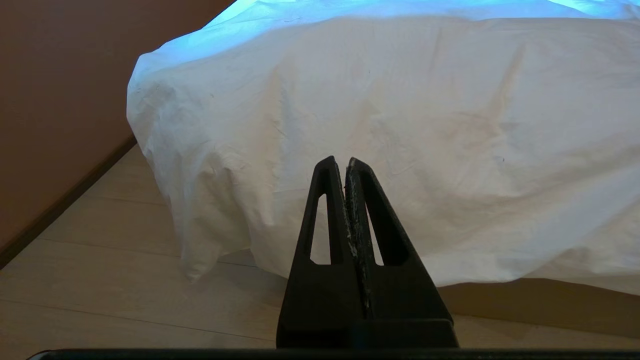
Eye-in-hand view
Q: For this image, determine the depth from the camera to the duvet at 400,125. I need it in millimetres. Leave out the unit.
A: 406
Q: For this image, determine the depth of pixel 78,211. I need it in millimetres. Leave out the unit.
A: 1049
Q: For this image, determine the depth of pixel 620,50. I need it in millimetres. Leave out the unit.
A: 447
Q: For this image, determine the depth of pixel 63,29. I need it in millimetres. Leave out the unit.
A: 982
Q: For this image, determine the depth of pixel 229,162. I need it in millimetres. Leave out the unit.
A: 424
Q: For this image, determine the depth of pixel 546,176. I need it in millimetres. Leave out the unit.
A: 382
